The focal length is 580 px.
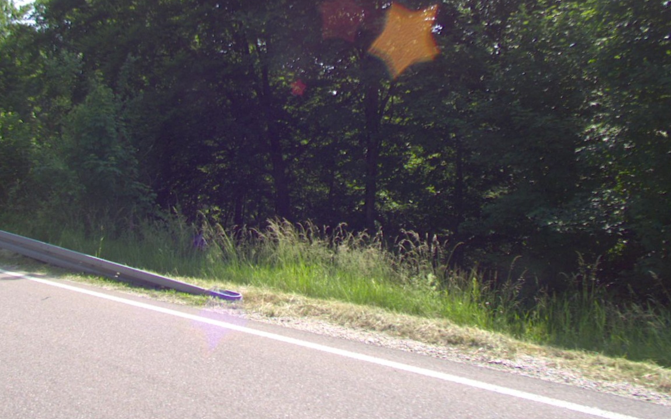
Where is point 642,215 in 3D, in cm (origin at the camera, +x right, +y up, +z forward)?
(578, -5, 1235)

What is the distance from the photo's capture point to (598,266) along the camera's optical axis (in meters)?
14.7

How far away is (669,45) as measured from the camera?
35.4 feet

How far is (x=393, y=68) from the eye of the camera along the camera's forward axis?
1641cm

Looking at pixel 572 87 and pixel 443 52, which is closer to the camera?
pixel 572 87

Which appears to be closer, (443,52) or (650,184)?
(650,184)

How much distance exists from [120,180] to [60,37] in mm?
23684

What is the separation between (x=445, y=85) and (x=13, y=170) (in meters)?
13.0

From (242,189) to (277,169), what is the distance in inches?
256

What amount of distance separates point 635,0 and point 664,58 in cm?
112

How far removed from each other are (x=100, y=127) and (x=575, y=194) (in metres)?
11.1

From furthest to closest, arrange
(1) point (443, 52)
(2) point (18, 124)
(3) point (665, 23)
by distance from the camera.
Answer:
(2) point (18, 124), (1) point (443, 52), (3) point (665, 23)

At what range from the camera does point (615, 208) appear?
11.9 metres

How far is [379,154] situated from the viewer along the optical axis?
20183 millimetres

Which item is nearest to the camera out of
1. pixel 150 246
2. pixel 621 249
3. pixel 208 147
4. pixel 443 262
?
pixel 150 246

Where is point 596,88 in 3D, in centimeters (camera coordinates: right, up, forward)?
(579, 269, 1407)

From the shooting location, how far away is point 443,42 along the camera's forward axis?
16.2 metres

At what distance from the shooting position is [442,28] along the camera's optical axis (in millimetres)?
18225

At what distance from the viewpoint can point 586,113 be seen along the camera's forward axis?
15025mm

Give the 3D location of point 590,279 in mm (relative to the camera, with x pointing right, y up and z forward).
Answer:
(6201, -1610, 15874)

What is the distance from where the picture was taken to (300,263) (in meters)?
26.6

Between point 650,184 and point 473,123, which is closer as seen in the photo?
point 650,184

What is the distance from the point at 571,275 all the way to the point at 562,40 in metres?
5.11
